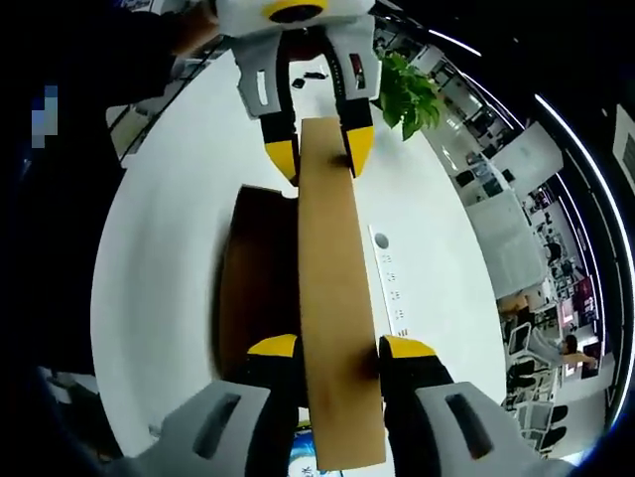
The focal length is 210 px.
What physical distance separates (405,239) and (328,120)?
15.79 inches

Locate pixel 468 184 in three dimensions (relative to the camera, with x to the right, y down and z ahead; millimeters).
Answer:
(2337, -1000, 2930)

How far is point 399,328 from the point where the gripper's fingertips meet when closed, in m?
0.323

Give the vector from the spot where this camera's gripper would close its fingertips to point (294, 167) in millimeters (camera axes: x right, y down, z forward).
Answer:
(-41, -114, 26)

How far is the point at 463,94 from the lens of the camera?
12.732ft

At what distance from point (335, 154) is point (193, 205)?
29.8 cm

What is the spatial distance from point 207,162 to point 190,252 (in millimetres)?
207

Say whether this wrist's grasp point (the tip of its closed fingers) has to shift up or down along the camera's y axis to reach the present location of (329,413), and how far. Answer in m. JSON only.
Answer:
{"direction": "down", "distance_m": 0.032}

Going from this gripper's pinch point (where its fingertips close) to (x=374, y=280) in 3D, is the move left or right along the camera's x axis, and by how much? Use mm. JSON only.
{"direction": "right", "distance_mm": 76}

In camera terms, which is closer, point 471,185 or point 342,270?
point 342,270

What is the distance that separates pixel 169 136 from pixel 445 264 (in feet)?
2.743

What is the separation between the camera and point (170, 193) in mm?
302

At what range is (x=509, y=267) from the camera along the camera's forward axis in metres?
0.655

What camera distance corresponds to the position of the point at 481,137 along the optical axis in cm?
395.4

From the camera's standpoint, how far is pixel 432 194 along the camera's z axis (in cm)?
70.9

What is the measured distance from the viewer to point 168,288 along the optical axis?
24.5cm

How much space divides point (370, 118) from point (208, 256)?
305 millimetres

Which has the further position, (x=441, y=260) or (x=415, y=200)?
(x=415, y=200)

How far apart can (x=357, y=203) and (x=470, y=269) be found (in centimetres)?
49.2

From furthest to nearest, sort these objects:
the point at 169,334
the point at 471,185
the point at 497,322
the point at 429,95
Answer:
the point at 471,185, the point at 497,322, the point at 429,95, the point at 169,334

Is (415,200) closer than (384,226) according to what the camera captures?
No

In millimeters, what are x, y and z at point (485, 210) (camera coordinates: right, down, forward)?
(722, -153, 784)

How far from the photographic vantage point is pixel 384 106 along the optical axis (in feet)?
1.568

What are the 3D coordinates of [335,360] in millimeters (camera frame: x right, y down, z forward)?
(2, 60, 94)

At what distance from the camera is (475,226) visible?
81.1cm

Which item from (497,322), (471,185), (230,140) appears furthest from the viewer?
(471,185)

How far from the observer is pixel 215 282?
0.287 m
